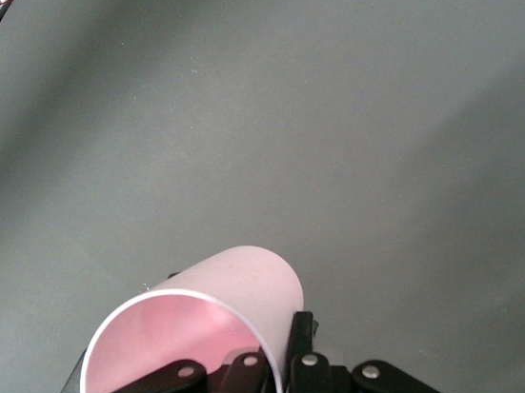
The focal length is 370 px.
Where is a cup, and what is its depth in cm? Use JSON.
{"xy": [205, 322], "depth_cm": 19.3}
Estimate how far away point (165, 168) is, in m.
0.585
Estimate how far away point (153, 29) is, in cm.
51.3
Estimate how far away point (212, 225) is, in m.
0.612
